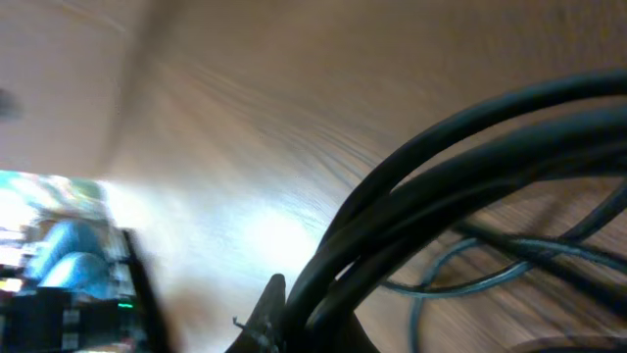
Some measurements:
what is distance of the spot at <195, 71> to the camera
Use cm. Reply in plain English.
The camera is separated from the spot at <195, 71> by 47.2cm.
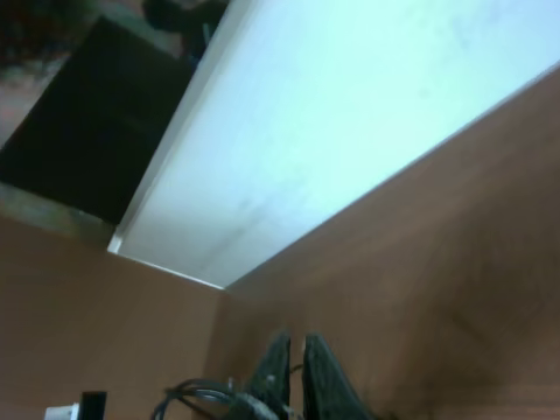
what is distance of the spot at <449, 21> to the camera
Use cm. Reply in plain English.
The camera is separated from the spot at <449, 21> by 46.6cm.
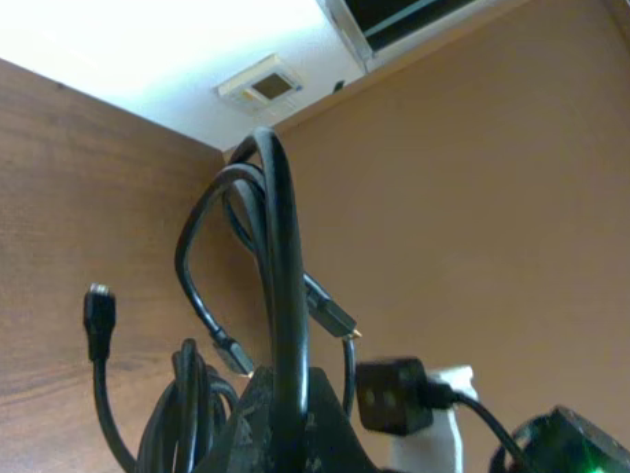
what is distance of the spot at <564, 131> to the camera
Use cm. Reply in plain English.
The camera is separated from the spot at <564, 131> by 77.4cm.
